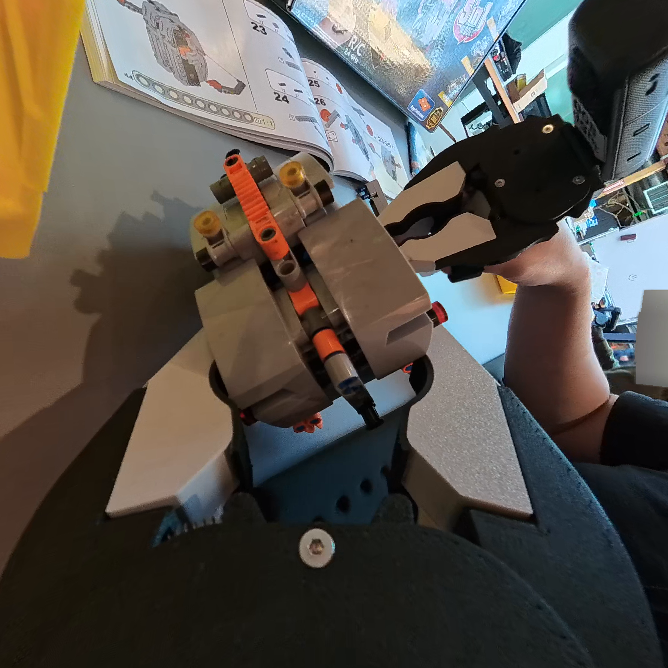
<question>I'm wondering how far the surface at (341, 6) is from the open instruction booklet @ (219, 56). Answer in a sentence.</question>
<answer>The distance of the open instruction booklet @ (219, 56) from the surface at (341, 6) is about 16.8 cm.</answer>
<question>distance from camera to the picture box @ (394, 36)? Answer in a sentence.</question>
<answer>The scene depth at the picture box @ (394, 36) is 34.2 cm.</answer>
<question>Compute the depth of the open instruction booklet @ (219, 56) in camera coordinates. Answer in a sentence.</question>
<answer>The distance between the camera and the open instruction booklet @ (219, 56) comes out to 20.9 cm.</answer>
<question>Please verify whether the lens is less than 2 cm from the surface at (124, 613).</question>
<answer>no</answer>
